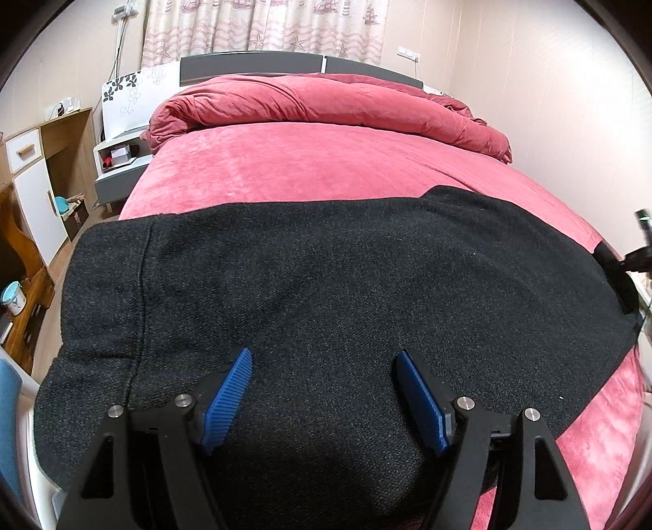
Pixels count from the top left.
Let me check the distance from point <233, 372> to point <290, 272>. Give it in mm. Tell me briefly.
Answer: Approximately 69 mm.
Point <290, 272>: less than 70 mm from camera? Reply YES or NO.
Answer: NO
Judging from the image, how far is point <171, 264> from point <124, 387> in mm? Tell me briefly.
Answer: 76 mm
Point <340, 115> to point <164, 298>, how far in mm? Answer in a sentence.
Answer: It's about 790 mm.
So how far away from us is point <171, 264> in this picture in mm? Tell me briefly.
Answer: About 128 mm.
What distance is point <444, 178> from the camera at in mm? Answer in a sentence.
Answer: It's about 389 mm away.
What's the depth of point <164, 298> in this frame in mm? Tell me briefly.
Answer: Estimated at 115 mm.
